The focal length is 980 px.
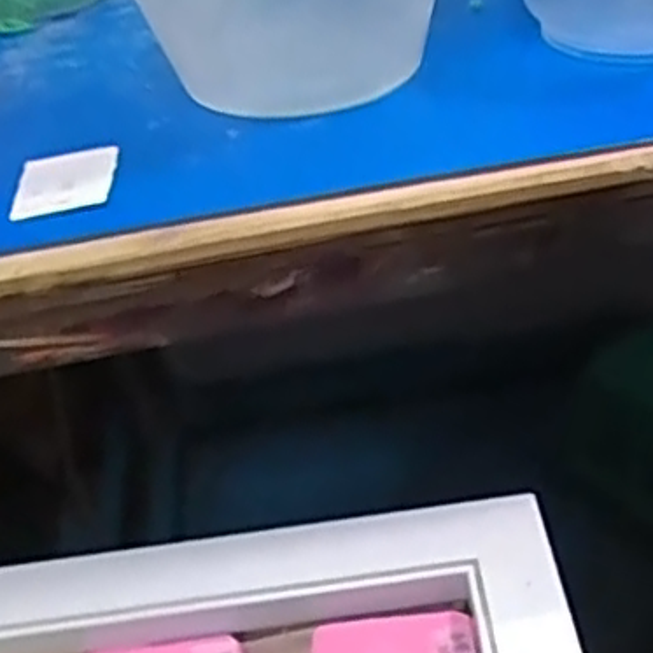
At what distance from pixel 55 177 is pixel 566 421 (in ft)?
3.508

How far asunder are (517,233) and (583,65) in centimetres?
11.4

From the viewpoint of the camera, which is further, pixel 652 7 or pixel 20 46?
pixel 20 46

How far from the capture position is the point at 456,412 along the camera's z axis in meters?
1.403

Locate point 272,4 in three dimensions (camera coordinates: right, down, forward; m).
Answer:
(-0.023, -0.135, 0.410)

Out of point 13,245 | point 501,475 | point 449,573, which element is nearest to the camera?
point 13,245

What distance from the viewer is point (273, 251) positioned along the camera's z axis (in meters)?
0.377

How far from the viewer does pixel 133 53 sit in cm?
51.0

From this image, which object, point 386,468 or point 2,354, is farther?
point 386,468

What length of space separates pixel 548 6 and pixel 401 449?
3.441 ft

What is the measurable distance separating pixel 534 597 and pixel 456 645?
0.039 m

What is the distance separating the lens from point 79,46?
0.532m

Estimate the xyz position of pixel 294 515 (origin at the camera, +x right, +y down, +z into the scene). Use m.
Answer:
(-0.047, 0.290, 1.510)

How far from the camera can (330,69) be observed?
1.448ft

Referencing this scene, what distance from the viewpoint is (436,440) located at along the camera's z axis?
1.434 metres

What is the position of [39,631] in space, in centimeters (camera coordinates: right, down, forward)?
(-12.3, 13.1, 43.2)

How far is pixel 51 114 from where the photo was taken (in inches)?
19.14

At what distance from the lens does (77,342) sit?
39.5 cm

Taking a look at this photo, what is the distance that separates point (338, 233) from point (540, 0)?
172mm

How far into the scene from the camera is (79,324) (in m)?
0.390

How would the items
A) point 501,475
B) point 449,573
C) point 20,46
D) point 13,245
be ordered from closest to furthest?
point 13,245
point 449,573
point 20,46
point 501,475

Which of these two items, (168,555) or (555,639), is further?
(168,555)

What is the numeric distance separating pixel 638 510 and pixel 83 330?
1.114 m
